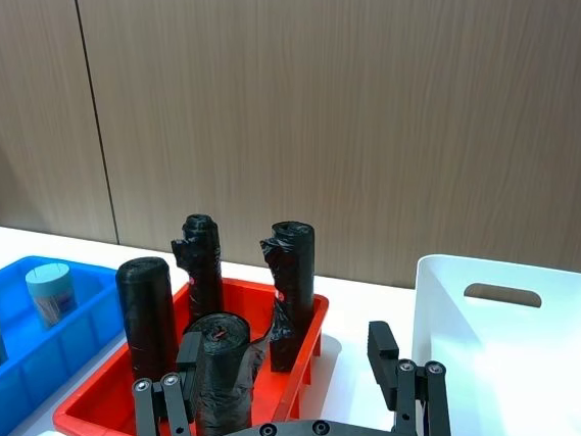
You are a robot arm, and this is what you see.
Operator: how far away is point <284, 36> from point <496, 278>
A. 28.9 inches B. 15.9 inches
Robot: B
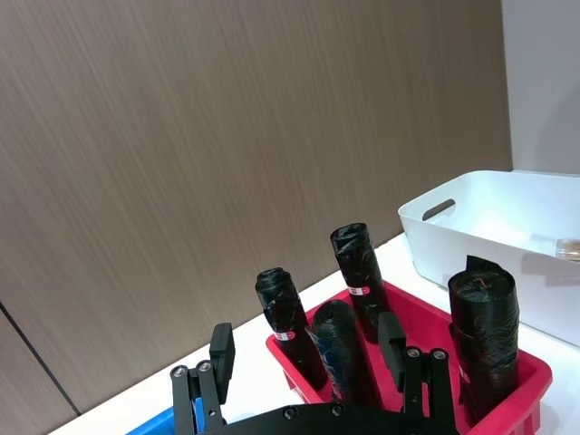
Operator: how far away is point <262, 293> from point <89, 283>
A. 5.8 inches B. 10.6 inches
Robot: B
